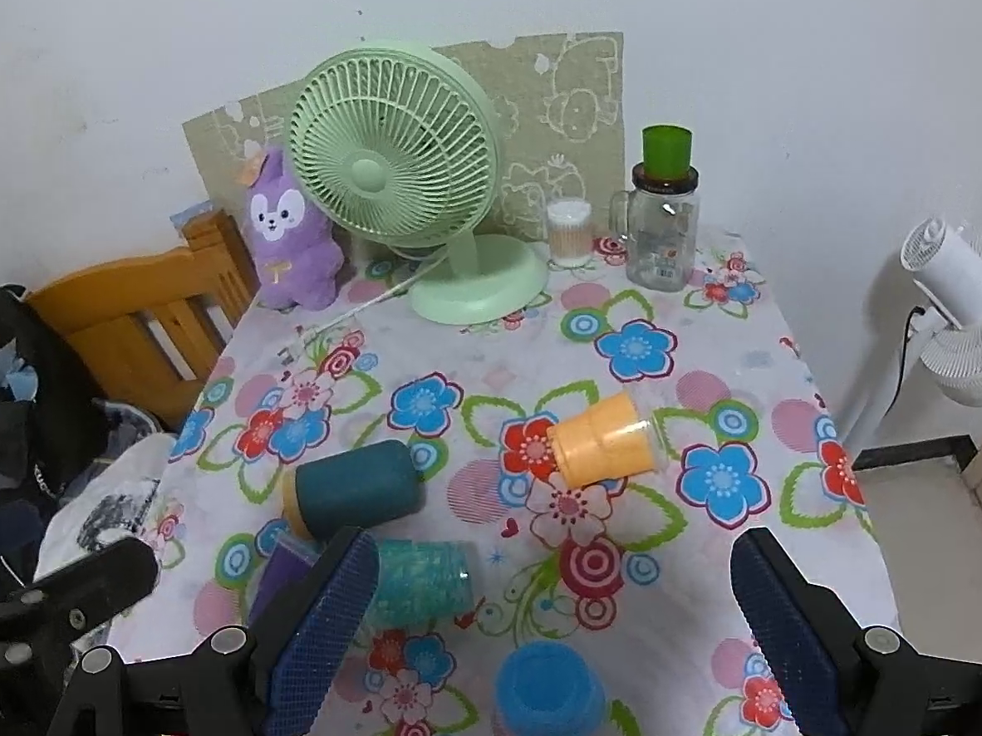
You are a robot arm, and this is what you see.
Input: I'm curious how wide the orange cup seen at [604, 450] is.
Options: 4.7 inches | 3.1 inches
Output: 3.1 inches
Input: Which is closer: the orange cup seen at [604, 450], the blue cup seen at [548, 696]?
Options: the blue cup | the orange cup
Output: the blue cup
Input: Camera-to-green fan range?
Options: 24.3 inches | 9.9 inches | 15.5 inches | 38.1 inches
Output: 15.5 inches
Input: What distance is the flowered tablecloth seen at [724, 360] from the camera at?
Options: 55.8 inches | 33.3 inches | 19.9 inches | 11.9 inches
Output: 19.9 inches
